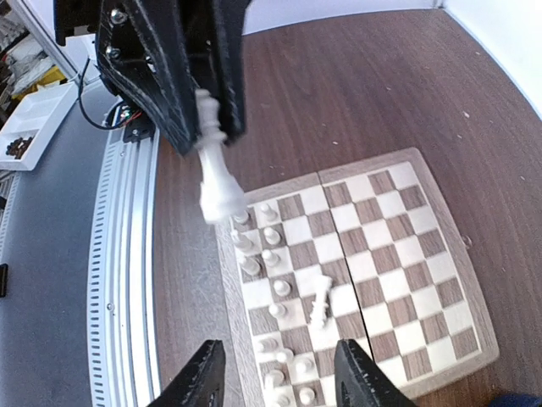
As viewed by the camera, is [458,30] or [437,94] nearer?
[437,94]

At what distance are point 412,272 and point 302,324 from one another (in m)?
0.131

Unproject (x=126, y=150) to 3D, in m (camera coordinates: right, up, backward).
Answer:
(-0.276, 0.095, -0.480)

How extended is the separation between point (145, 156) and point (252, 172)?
0.206 metres

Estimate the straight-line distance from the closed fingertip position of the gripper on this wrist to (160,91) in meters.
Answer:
0.110

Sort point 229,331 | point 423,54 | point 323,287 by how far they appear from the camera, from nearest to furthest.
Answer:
1. point 323,287
2. point 229,331
3. point 423,54

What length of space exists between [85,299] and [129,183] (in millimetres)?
206

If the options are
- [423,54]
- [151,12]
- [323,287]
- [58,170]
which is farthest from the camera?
[58,170]

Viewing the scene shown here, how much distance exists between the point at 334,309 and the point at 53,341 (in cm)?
44.8

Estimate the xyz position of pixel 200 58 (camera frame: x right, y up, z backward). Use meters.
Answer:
(-0.037, 0.069, -0.125)

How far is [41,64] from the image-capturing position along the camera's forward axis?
0.611 metres

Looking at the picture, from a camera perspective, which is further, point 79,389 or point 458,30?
point 458,30

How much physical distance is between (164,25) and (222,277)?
12.26 inches

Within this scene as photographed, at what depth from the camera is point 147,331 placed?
331 millimetres

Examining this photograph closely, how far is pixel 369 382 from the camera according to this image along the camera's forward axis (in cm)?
6.4

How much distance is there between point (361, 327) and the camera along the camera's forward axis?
27.0 cm

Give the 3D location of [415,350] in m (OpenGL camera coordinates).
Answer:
(0.146, -0.155, -0.248)

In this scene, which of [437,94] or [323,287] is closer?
[323,287]

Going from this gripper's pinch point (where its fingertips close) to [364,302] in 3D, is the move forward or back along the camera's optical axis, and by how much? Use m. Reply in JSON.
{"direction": "forward", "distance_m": 0.190}

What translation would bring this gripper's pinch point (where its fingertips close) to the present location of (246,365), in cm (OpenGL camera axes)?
(-3.3, -12.2, -18.2)

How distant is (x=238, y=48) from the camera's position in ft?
0.320

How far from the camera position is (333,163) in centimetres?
39.1

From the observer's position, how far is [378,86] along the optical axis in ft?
1.445

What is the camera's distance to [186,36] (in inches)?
4.45

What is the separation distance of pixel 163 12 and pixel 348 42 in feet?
1.757

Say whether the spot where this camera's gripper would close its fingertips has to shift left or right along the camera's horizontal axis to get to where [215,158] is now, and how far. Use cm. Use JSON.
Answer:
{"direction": "left", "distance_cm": 2.3}

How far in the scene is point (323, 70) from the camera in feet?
1.571
